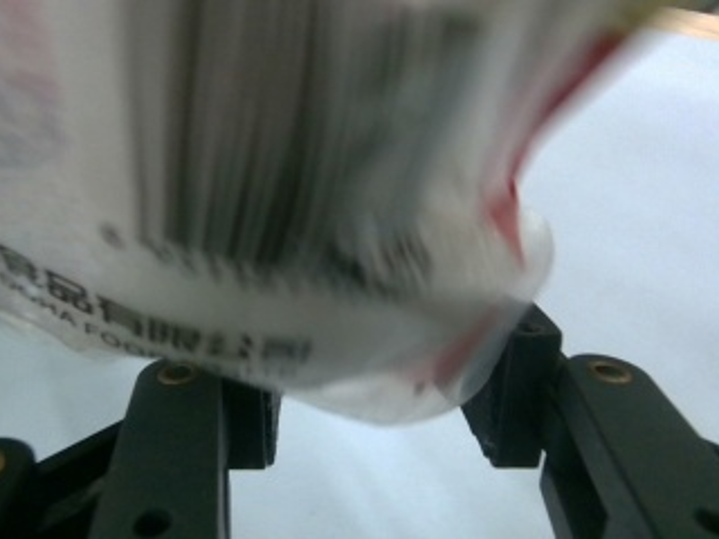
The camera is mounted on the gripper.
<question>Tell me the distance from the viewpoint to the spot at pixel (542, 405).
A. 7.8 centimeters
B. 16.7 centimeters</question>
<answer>A. 7.8 centimeters</answer>
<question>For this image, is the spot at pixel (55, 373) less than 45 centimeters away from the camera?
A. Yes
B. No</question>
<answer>A. Yes</answer>
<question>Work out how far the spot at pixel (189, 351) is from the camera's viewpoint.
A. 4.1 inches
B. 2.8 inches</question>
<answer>B. 2.8 inches</answer>
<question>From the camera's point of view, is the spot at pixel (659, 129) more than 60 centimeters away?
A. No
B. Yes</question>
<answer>A. No</answer>
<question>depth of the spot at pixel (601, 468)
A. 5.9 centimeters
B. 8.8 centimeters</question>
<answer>A. 5.9 centimeters</answer>
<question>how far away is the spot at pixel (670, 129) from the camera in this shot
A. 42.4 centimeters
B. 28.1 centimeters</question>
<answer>B. 28.1 centimeters</answer>
